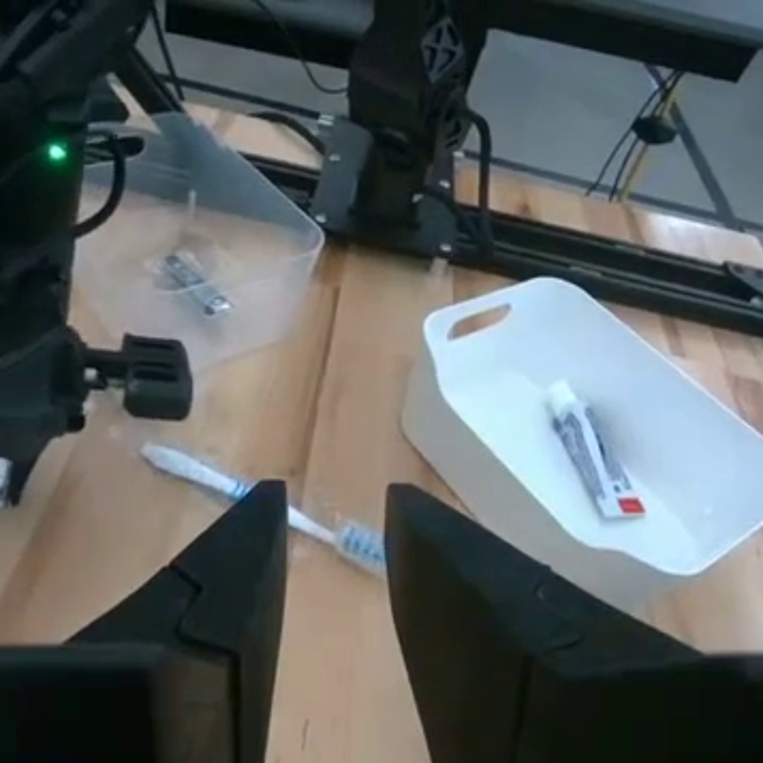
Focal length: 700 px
Measured from the fingertips, the white bin @ [719, 479] is 38.9cm away.
To center on the small white tube @ [603, 477], the arm must translate right.
The fingertips would come level with the small white tube @ [603, 477] after a forward move of 29.1cm.
